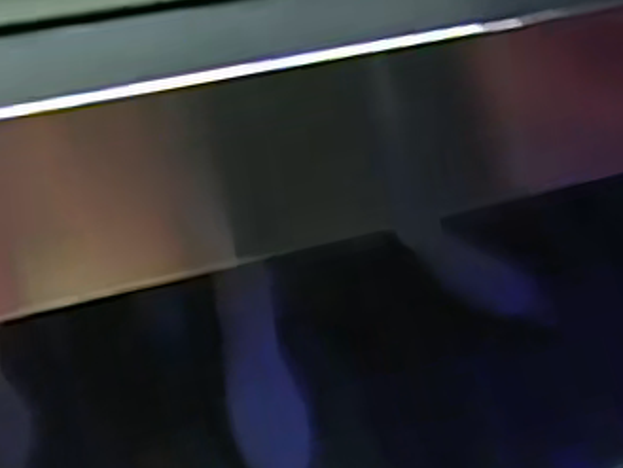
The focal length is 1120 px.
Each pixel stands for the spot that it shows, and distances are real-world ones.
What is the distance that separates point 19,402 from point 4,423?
23 mm

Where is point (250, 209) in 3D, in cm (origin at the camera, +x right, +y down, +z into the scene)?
(-4.7, -1.9, 86.2)

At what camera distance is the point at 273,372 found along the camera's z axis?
2.712 feet

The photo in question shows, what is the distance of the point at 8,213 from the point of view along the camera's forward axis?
29.65 inches

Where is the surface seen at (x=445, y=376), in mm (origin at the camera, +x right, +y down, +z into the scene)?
(105, 111, 894)

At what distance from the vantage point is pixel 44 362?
0.825m

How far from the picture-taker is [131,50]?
1.877 feet

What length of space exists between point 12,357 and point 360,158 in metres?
0.306

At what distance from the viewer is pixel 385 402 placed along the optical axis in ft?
2.873

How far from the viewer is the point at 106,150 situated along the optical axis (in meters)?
0.781

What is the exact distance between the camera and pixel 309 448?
81.1 cm

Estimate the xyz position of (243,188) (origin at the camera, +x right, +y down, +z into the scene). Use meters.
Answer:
(-0.053, -0.035, 0.855)

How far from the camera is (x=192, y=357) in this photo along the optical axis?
2.697 ft

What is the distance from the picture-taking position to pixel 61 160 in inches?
30.06

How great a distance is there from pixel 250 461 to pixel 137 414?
0.091 m
